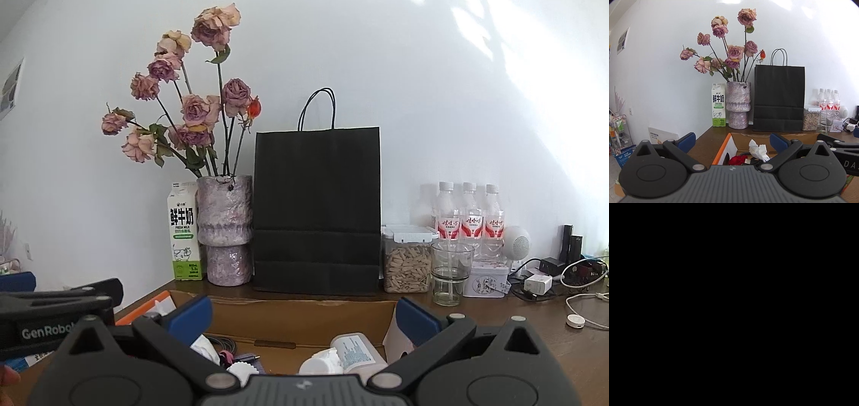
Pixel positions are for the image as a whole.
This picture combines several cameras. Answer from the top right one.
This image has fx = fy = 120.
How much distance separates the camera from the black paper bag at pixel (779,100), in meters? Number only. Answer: 0.526
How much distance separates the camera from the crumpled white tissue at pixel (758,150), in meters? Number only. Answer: 0.233
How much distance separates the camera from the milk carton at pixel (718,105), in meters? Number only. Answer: 0.611
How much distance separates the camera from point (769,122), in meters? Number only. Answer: 0.545
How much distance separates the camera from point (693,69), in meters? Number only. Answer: 0.711
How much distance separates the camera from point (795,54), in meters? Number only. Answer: 0.556
